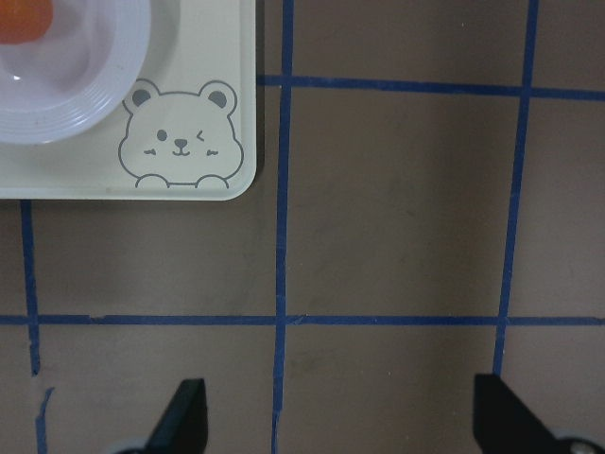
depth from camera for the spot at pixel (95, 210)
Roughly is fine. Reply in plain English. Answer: 42cm, roughly.
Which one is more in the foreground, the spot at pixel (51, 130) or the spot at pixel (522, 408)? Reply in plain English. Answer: The spot at pixel (522, 408) is closest.
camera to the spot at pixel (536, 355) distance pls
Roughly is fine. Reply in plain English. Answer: The spot at pixel (536, 355) sits about 48cm away.
